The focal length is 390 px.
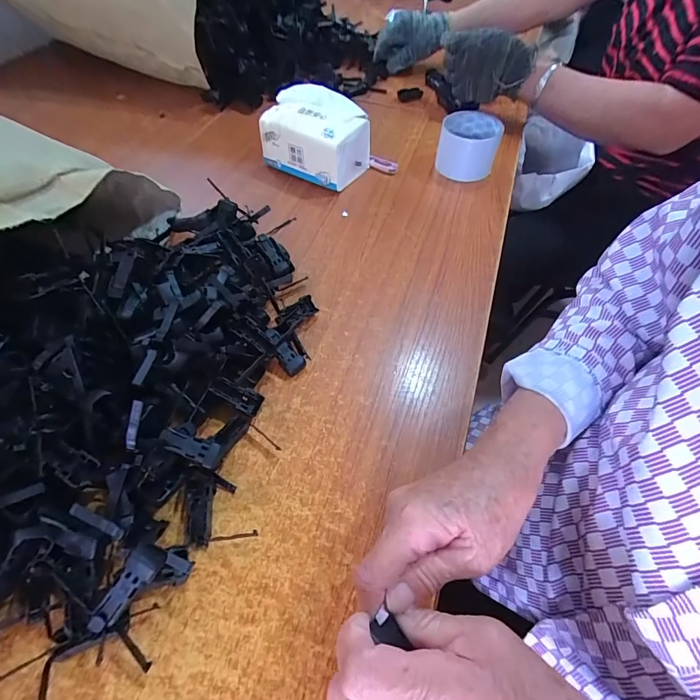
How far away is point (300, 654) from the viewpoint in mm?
253

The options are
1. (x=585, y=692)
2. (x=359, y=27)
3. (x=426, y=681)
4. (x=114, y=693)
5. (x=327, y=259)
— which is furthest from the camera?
(x=359, y=27)

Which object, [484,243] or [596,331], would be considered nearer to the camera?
[596,331]

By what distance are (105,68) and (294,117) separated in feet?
1.747

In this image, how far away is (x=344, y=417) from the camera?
0.351 m

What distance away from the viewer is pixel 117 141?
2.124 ft

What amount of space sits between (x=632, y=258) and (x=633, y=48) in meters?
0.548

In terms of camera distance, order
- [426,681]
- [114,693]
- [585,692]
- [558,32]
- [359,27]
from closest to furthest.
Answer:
1. [426,681]
2. [114,693]
3. [585,692]
4. [359,27]
5. [558,32]

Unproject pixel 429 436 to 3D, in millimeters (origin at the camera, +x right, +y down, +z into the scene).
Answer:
(71, 77, 344)

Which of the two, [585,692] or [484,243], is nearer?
[585,692]

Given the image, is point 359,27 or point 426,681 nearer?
point 426,681

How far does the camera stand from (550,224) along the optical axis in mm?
684

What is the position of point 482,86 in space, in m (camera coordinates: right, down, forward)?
(0.210, -0.417, 0.611)

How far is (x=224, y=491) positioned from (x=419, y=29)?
0.838 m

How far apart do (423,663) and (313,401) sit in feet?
0.722

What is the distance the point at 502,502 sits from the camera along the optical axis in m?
0.223

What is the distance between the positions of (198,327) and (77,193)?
187 millimetres

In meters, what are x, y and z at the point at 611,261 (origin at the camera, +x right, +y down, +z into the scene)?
(0.206, -0.069, 0.303)

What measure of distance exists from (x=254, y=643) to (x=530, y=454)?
21.9 centimetres

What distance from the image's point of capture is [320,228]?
1.647 ft

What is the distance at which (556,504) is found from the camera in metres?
0.295

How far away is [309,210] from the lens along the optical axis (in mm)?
521

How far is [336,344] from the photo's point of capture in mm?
396
